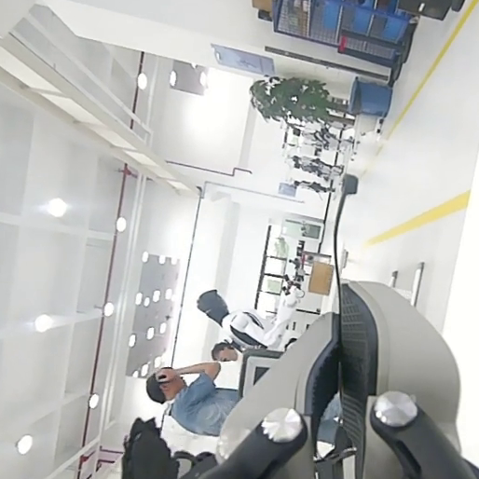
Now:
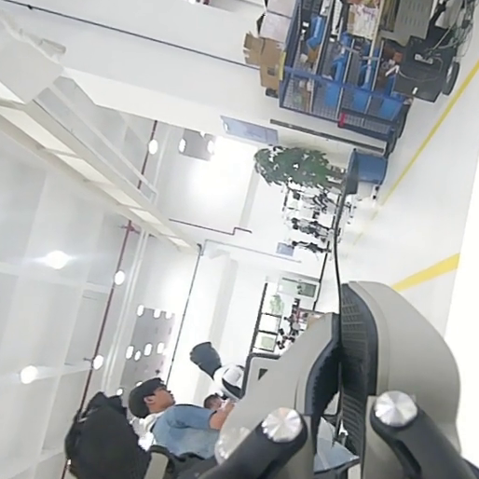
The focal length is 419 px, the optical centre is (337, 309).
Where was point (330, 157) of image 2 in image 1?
[330, 88]
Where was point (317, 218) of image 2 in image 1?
[319, 155]
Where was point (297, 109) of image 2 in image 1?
[293, 33]
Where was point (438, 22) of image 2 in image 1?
out of view
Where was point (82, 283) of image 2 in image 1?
[84, 231]
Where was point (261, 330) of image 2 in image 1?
[267, 274]
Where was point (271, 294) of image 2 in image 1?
[275, 237]
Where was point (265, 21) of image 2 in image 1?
out of view
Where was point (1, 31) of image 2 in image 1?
out of view
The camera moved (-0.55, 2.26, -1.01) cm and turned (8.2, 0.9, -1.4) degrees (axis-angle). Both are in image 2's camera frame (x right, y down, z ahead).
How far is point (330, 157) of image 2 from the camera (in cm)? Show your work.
Match in image 1: (330, 88)
Lens distortion: small
Corrected for the turn = (330, 88) rotated by (-8.2, -0.9, 1.4) degrees = (328, 159)
Parallax in x = 328 - 330 = -2 px, too small to triangulate
Depth: about 567.8 cm
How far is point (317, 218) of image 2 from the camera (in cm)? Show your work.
Match in image 1: (319, 155)
Lens distortion: small
Corrected for the turn = (319, 155) rotated by (-8.2, -0.9, 1.4) degrees = (316, 220)
Parallax in y = 220 - 218 = 2 px, too small to triangulate
Depth: about 691.4 cm
